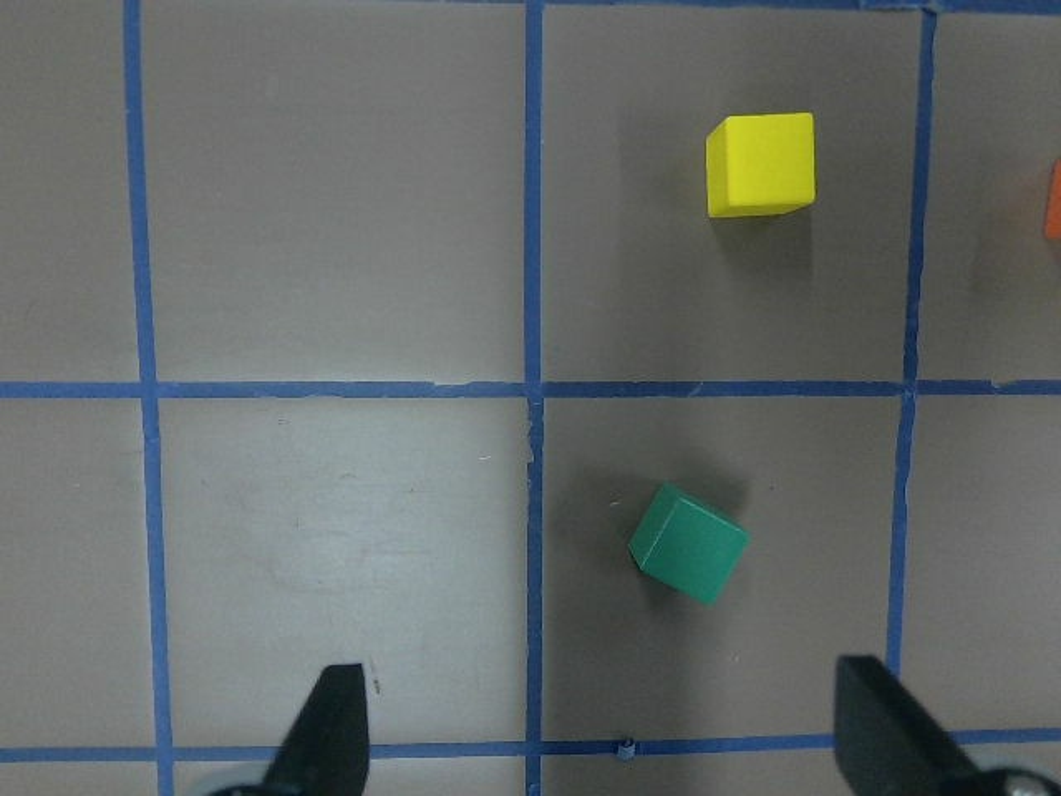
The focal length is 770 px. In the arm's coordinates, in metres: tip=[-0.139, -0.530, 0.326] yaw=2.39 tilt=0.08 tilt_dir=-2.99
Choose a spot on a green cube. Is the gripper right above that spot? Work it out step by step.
Green cube: pixel (690, 543)
Where the gripper would land: (534, 464)
Offset right in the image ≈ 0.089 m
Offset up in the image ≈ -0.043 m
Image right, in the arm's axes = (cos(yaw), sin(yaw)) = (cos(2.39), sin(2.39)) = (-0.731, 0.683)
Image up, in the arm's axes = (-sin(yaw), cos(yaw)) = (-0.683, -0.731)
Move = offset right * image right + offset up * image up = 0.089 * (-0.731, 0.683) + (-0.043) * (-0.683, -0.731) = (-0.036, 0.092) m
Target = tip + move = (-0.139, -0.530) + (-0.036, 0.092) = (-0.175, -0.438) m
Distance to move = sqrt((-0.036)^2 + 0.092^2) = 0.099 m
Lined up (within 0.02 m)? 0.099 >= 0.02, so no
